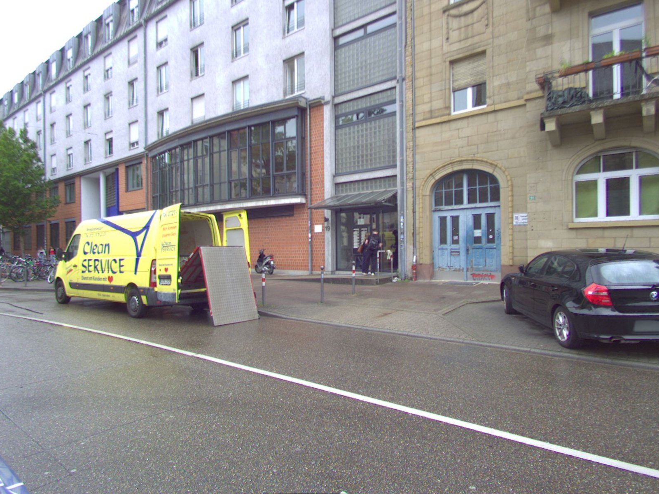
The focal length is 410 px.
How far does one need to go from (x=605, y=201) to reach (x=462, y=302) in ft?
16.3

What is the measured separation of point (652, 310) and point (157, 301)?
27.9 feet

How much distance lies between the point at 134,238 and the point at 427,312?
22.7 feet

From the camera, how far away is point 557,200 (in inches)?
466

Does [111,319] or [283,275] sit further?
[283,275]

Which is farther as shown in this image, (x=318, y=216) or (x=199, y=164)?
(x=199, y=164)

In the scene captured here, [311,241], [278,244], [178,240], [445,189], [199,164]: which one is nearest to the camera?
[178,240]

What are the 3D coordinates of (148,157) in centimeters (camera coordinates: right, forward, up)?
(-1164, 2581, 560)

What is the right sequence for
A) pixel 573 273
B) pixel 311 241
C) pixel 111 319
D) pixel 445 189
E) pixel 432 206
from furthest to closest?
pixel 311 241 → pixel 445 189 → pixel 432 206 → pixel 111 319 → pixel 573 273

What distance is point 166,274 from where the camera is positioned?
840 centimetres

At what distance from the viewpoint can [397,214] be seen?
17683 millimetres

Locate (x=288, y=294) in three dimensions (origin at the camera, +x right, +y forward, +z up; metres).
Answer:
(-1.27, 12.52, -1.42)

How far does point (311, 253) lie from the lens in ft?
57.7

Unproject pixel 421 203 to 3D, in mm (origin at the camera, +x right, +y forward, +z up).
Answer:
(3198, 14624, 1480)

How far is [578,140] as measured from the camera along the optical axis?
37.7 feet

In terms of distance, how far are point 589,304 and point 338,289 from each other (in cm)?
816

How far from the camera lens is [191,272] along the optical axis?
915cm

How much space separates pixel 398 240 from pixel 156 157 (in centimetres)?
1565

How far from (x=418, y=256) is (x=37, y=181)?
29.7m

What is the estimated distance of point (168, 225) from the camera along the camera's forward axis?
27.8ft

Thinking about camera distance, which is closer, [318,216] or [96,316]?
[96,316]

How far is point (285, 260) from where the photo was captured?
18564 mm

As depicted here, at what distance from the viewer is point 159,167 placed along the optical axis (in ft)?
77.9
